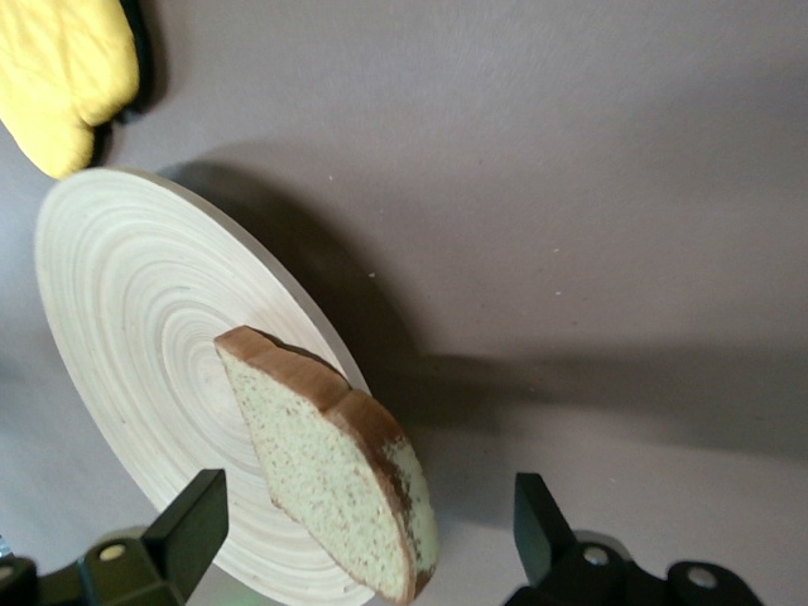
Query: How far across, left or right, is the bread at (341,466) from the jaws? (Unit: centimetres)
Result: 1.5 centimetres left
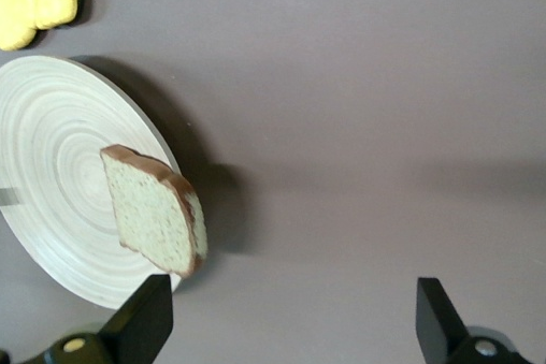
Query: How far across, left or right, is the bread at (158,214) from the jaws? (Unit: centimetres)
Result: 13.9 centimetres left
